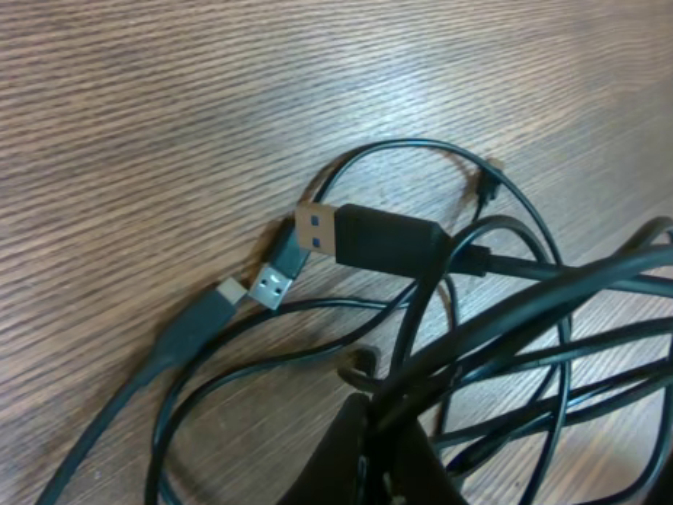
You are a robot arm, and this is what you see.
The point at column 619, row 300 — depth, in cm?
Around 32.3 centimetres.
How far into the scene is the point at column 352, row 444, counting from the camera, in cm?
Around 7.1 centimetres.
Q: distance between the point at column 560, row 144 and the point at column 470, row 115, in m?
Around 0.082 metres.
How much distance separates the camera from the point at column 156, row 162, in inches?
Around 5.7 inches.
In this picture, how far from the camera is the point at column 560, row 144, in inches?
Around 10.4 inches.
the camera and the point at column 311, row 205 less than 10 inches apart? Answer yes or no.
Yes.
